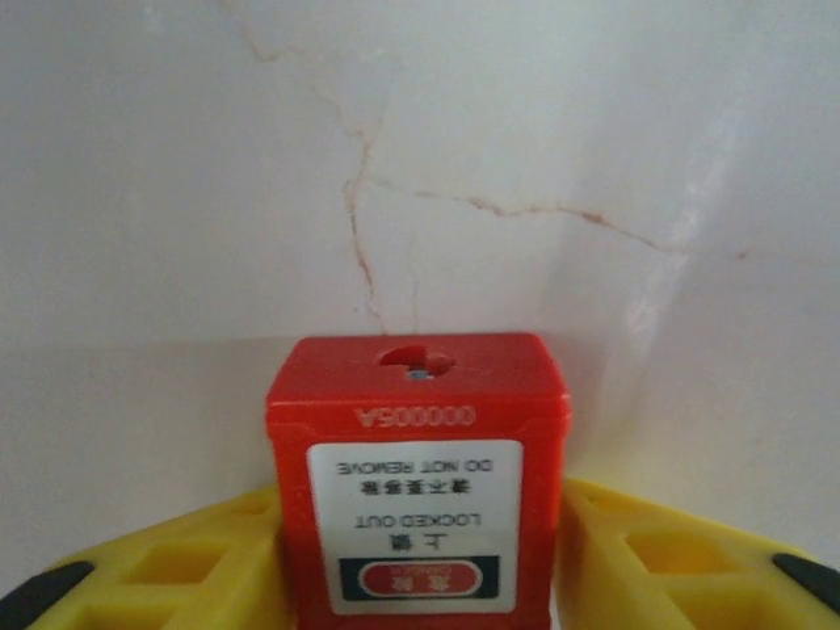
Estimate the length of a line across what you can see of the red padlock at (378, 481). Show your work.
Physical size ≈ 3.7 cm
Endpoints: (278, 481), (561, 481)
Size in the image = 561 - 278 = 283 px
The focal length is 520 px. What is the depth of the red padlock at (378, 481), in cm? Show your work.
Distance = focal length · physical size / size in the image = 520 · 3.7 / 283 = 6.8 cm
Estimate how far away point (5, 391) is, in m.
0.09
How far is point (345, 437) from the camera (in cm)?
6.5
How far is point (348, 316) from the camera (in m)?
0.08
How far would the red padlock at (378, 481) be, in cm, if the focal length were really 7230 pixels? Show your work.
Distance = focal length · physical size / size in the image = 7230 · 3.7 / 283 = 94.5 cm
